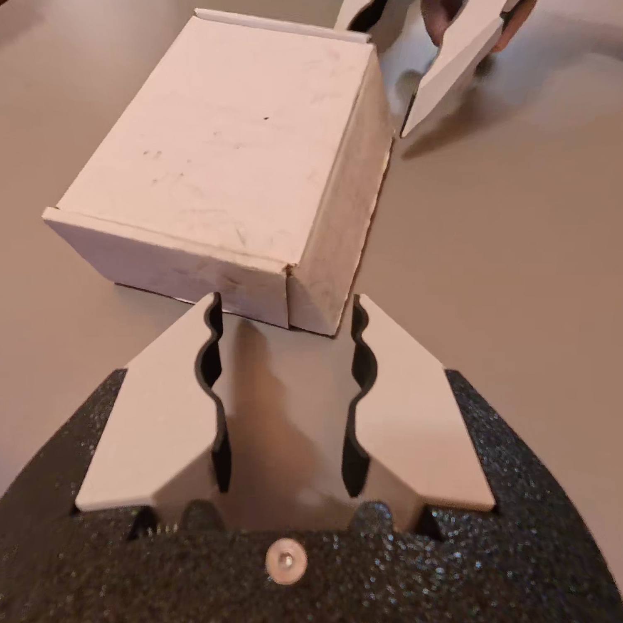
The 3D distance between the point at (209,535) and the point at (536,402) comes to 16.3 cm.
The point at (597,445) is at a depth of 15.2 cm.
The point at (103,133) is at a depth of 23.1 cm.
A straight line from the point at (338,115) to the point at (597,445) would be 18.7 cm long.
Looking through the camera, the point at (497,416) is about 8.1 cm away.
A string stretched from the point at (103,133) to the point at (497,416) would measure 28.3 cm.
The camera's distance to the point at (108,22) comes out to 29.1 cm.
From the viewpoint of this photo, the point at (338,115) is 16.1 cm away.
